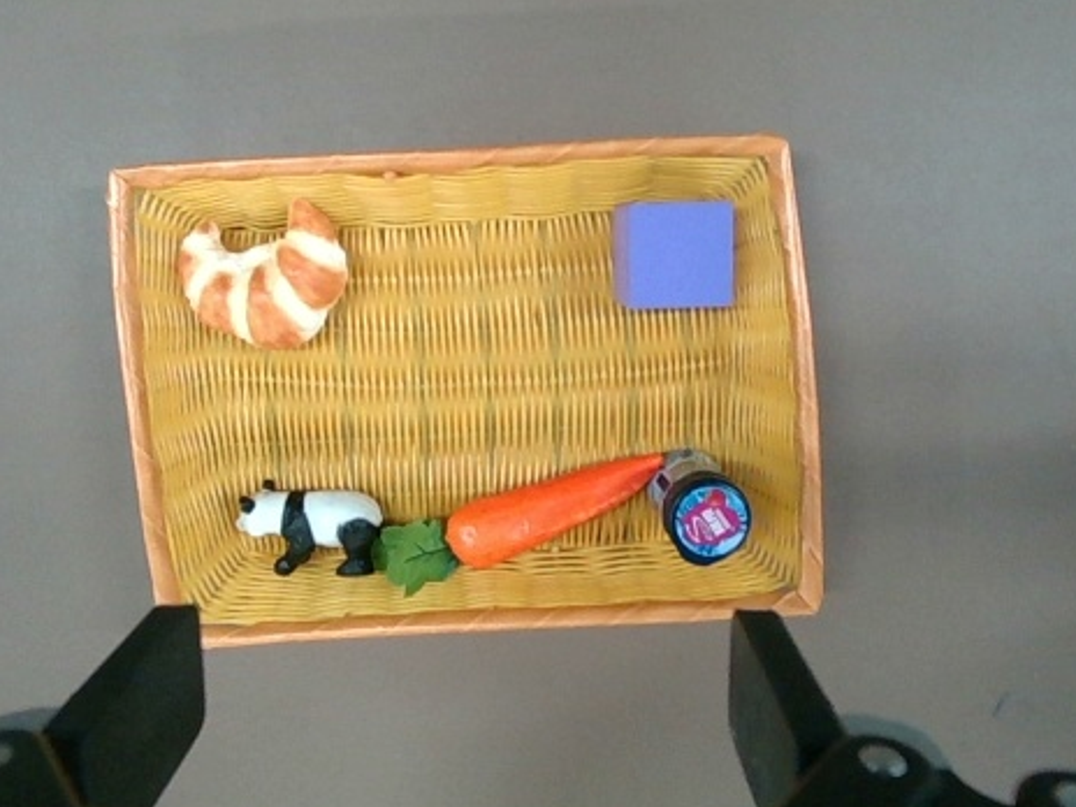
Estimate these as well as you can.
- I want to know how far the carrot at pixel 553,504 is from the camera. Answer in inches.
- 22.0 in
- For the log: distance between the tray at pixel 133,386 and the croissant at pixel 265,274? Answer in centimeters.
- 9.8 cm
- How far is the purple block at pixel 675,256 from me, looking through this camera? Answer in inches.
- 20.3 in
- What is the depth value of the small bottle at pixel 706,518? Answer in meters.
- 0.501 m
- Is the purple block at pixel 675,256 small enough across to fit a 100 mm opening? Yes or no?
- Yes
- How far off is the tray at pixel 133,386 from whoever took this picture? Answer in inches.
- 20.2 in
